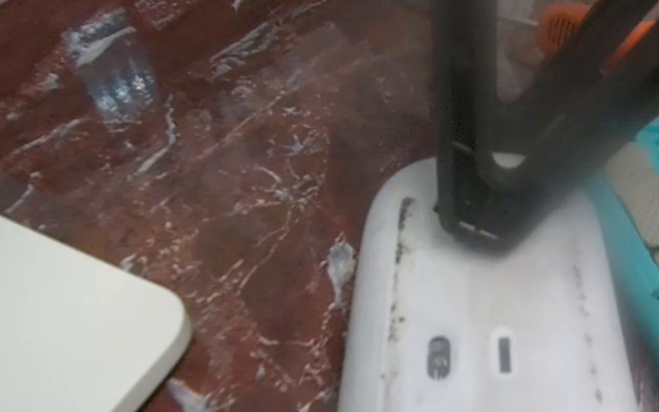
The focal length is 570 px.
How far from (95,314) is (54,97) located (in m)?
0.107

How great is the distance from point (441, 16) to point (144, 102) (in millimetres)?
148

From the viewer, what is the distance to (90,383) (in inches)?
5.13

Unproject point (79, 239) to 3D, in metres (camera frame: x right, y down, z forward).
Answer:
(-0.062, 0.009, 0.176)

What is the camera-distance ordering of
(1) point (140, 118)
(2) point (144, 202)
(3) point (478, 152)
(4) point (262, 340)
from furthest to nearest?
(1) point (140, 118)
(2) point (144, 202)
(4) point (262, 340)
(3) point (478, 152)

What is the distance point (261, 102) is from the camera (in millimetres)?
206

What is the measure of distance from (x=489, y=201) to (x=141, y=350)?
7.8 centimetres

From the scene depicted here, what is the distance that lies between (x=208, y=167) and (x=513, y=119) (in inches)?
4.35

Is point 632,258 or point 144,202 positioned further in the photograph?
point 144,202

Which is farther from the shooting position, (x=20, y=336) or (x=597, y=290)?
(x=20, y=336)

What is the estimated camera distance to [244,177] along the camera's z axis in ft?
0.596

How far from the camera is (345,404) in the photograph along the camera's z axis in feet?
0.327

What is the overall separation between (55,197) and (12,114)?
48 mm

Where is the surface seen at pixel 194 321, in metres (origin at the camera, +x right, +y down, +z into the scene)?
(-0.029, 0.026, 0.149)

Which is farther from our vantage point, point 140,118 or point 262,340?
point 140,118

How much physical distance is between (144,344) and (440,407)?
6.9 centimetres

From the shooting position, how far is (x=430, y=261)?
0.365ft

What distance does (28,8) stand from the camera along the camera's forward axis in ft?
0.902

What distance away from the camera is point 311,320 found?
142 millimetres

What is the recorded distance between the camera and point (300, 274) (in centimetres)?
15.2

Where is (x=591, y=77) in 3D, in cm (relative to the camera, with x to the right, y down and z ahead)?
(4.2, -2.0, 8.7)

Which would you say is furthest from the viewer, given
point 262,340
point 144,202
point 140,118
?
point 140,118

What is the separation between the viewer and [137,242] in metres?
0.171
